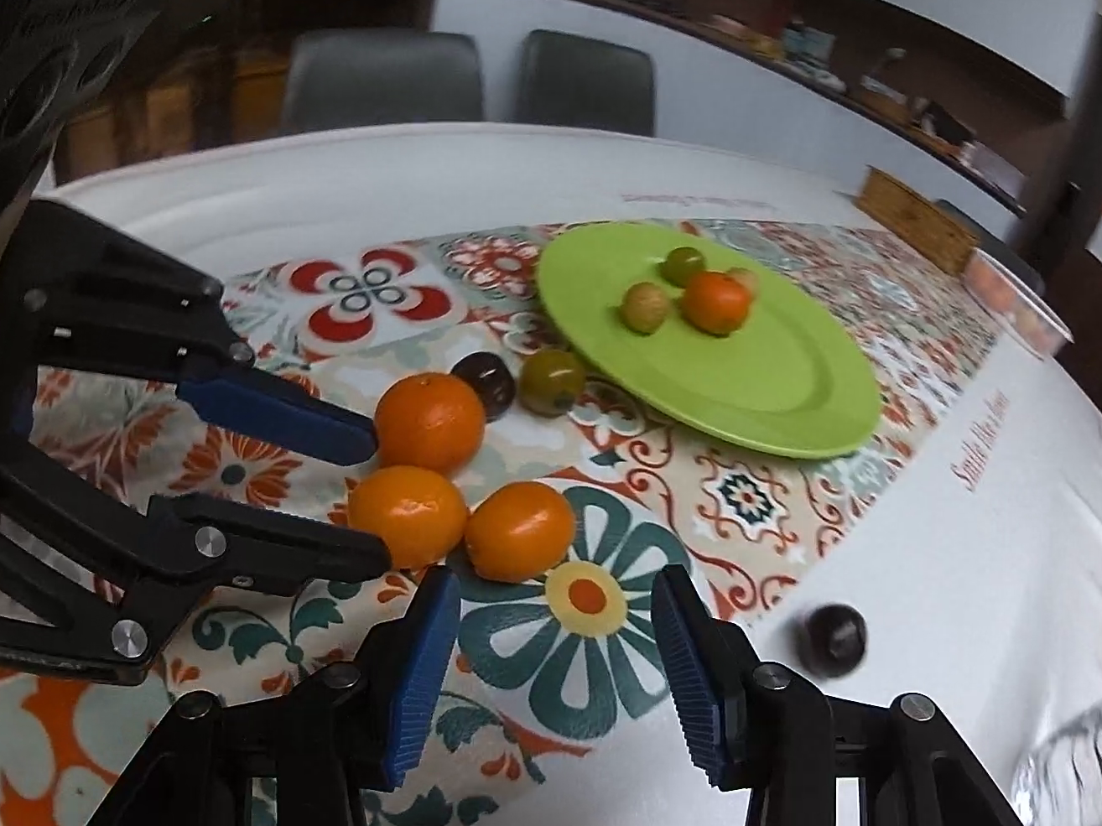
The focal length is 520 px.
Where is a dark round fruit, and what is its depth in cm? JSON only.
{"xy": [485, 372], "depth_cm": 19.4}
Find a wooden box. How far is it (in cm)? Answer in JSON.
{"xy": [941, 240], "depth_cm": 71.0}
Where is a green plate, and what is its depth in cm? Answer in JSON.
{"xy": [787, 384], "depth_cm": 27.5}
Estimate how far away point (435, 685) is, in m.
0.090
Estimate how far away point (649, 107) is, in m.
1.079
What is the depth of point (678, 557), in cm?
18.4
